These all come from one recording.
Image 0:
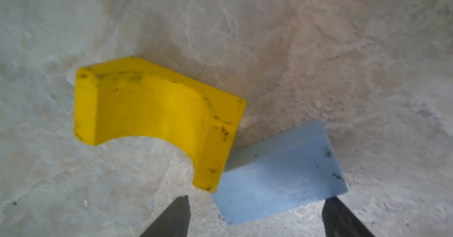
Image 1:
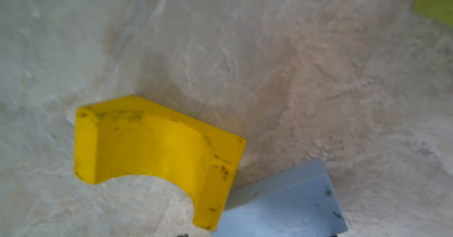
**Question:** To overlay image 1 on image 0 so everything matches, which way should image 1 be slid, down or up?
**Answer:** up

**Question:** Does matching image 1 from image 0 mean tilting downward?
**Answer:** no

